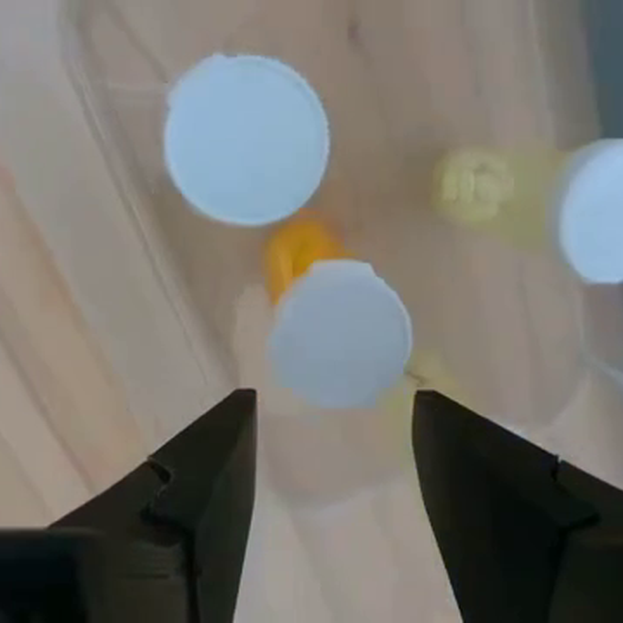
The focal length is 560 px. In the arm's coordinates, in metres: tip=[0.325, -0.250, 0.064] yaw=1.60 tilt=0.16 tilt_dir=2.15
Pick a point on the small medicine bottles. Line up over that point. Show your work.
Small medicine bottles: pixel (341, 333)
Where the gripper would land: (343, 408)
Offset right in the picture ≈ -0.002 m
Offset up in the picture ≈ 0.016 m
Picture right, in the arm's axes = (cos(yaw), sin(yaw)) = (cos(1.60), sin(1.60)) = (-0.029, 1.000)
Picture up, in the arm's axes = (-sin(yaw), cos(yaw)) = (-1.000, -0.029)
Move = offset right * picture right + offset up * picture up = -0.002 * (-0.029, 1.000) + 0.016 * (-1.000, -0.029) = (-0.016, -0.002) m
Target = tip + move = (0.325, -0.250) + (-0.016, -0.002) = (0.309, -0.252) m
Length of the move = sqrt((-0.016)^2 + (-0.002)^2) = 0.016 m
Lined up before the move (within 0.02 m)? 0.016 < 0.02, so yes
